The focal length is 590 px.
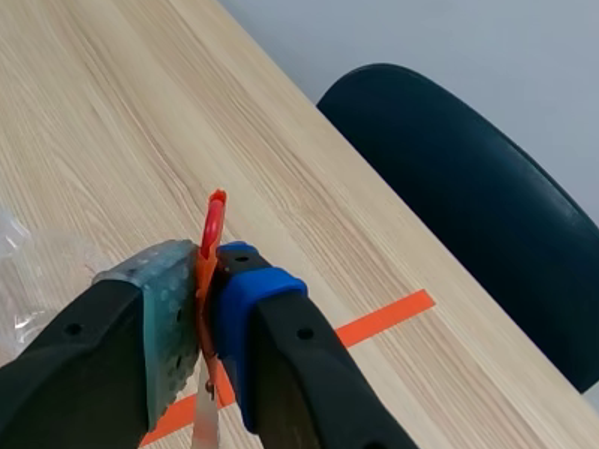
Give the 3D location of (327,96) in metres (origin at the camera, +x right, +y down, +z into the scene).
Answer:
(0.033, -0.156, 0.728)

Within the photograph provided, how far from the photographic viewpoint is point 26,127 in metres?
0.57

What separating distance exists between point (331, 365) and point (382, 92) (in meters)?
0.64

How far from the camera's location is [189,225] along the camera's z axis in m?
0.55

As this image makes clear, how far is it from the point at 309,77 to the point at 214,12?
9.90 inches

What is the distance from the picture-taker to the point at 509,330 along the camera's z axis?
56.4 cm

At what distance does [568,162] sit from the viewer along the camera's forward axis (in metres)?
1.14

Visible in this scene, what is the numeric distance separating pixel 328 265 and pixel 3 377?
19.32 inches

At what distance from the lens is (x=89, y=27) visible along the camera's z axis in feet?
2.32

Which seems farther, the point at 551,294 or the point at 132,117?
the point at 132,117

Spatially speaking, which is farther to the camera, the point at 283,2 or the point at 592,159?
the point at 592,159

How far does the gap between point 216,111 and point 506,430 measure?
438 mm

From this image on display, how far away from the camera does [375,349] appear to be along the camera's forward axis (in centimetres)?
50.9

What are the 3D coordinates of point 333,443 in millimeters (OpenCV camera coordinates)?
(4, 25, 66)

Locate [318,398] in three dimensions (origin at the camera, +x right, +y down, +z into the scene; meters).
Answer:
(0.002, 0.022, 0.074)

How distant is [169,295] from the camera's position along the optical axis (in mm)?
109

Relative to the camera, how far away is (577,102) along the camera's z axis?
3.448ft

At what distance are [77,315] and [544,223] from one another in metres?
0.58

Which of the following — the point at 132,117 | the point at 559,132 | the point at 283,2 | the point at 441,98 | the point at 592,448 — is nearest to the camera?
the point at 592,448

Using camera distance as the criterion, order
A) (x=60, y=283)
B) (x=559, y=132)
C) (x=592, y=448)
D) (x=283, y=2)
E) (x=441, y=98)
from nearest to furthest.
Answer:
(x=60, y=283), (x=592, y=448), (x=441, y=98), (x=283, y=2), (x=559, y=132)

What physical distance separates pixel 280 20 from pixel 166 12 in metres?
0.23

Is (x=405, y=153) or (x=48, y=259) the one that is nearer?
(x=48, y=259)

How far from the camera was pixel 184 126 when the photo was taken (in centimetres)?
63.6
